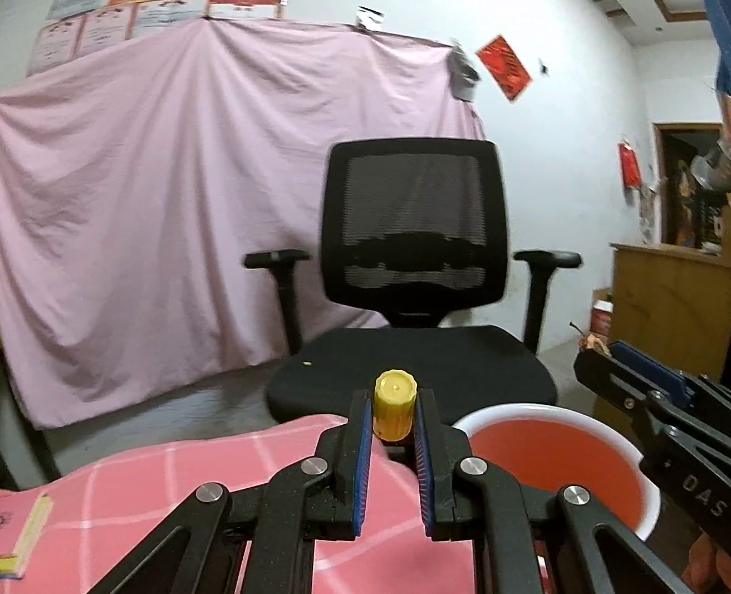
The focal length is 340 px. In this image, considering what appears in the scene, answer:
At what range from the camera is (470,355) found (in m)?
0.621

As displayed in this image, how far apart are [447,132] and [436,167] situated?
22.12 inches

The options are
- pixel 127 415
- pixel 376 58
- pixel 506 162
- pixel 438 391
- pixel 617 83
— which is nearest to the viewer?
pixel 438 391

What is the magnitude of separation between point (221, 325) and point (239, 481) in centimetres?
73.6

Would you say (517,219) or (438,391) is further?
(517,219)

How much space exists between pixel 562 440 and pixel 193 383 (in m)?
1.001

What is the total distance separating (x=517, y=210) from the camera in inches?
60.20

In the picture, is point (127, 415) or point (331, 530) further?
point (127, 415)

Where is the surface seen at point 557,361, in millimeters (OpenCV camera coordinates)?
(1085, 359, 1693)

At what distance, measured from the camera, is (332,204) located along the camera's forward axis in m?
0.837

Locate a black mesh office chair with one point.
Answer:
[416,249]

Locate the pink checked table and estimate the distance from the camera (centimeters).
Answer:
(176,472), 27.8 centimeters

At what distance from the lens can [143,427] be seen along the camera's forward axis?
2.928 feet

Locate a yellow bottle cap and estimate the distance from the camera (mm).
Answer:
[395,405], 109 mm

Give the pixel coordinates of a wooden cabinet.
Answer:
[677, 305]

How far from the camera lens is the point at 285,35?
0.896m

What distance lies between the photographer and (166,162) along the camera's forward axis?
819 mm

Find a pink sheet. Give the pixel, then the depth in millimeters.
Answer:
(165, 188), 831 millimeters

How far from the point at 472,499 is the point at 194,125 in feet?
3.557

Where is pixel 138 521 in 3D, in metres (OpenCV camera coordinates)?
(-0.211, 0.197, 0.207)

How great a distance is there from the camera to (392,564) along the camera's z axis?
0.189 meters

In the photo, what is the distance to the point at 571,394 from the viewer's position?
133.8 centimetres
